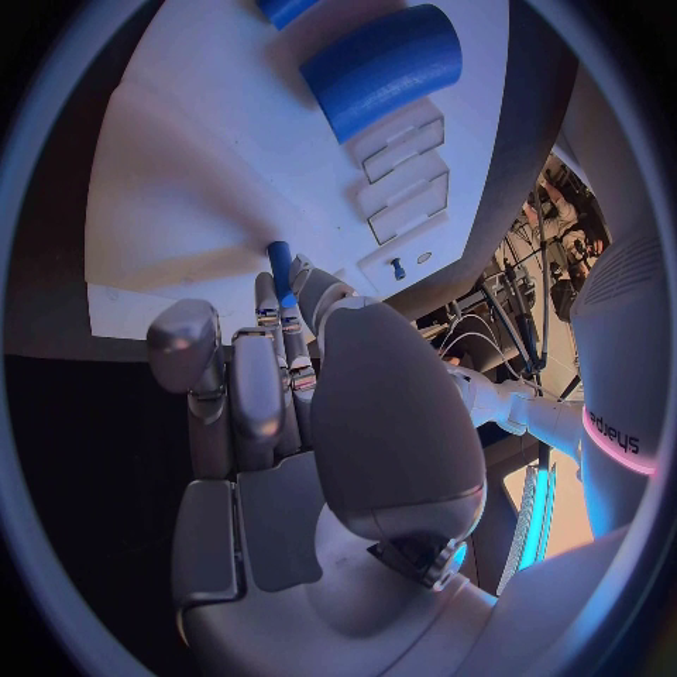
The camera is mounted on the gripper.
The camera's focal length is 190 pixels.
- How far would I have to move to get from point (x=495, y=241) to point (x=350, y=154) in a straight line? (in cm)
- That's roughly 36.8 centimetres.
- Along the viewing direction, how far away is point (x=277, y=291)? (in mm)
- Close to 124 millimetres.
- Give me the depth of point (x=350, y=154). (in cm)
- It's roughly 9.6 centimetres from the lens.
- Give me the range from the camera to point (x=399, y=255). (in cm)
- Roughly 21.0 centimetres.
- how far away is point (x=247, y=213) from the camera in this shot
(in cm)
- The camera is 10.8 centimetres from point (x=247, y=213).
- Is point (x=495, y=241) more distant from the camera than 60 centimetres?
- No
